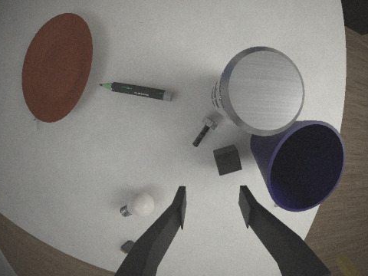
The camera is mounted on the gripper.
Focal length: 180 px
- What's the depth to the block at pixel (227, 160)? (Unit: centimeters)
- Around 20.7cm.
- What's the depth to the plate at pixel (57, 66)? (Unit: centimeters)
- Around 23.2cm.
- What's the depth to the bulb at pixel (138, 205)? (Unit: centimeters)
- Around 22.6cm.
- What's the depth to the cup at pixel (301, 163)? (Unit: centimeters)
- Around 18.2cm.
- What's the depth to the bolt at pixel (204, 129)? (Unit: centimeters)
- Around 21.8cm.
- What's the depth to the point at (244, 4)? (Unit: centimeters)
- Around 19.0cm.
